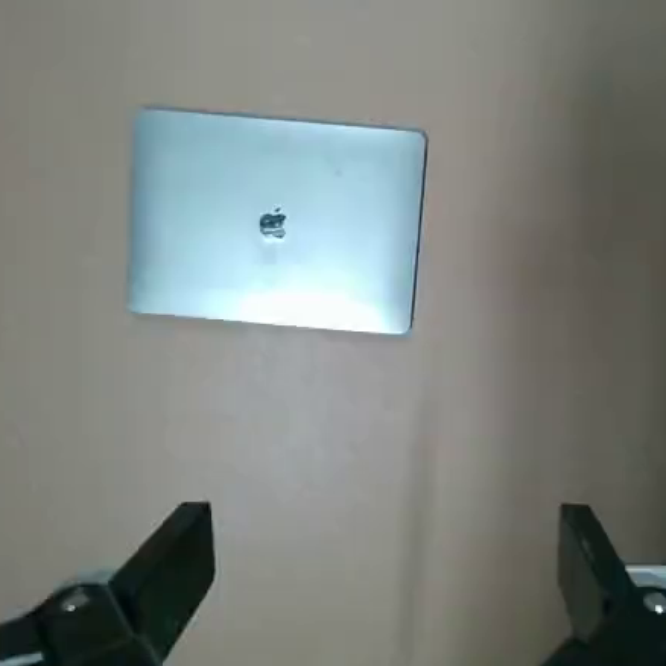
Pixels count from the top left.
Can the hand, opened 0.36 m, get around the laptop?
Yes.

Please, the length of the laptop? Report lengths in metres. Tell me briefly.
around 0.303 m

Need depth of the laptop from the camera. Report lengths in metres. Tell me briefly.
0.621 m or so.

